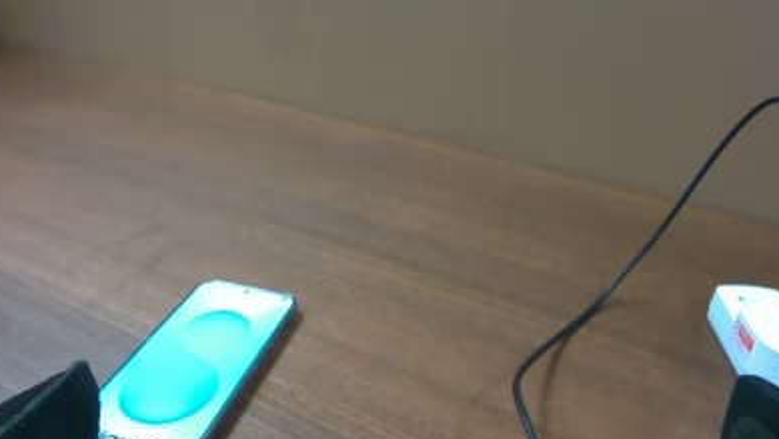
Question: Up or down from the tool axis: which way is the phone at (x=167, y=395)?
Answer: Go down.

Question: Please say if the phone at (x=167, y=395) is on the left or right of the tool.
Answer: I'm going with left.

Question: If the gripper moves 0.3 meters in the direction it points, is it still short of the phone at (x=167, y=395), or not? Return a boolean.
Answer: false

